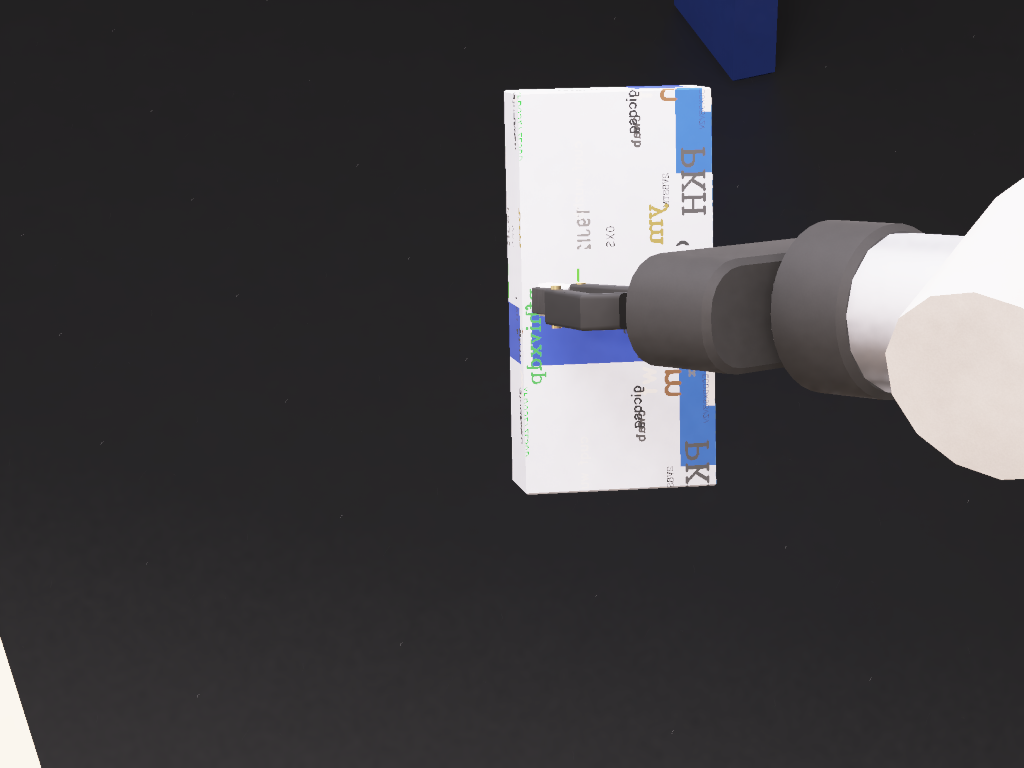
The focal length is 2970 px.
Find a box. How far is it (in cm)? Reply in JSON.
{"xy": [597, 227], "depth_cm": 133.2}
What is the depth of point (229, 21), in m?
3.479
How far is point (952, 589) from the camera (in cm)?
267.9
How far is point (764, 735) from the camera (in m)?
2.538
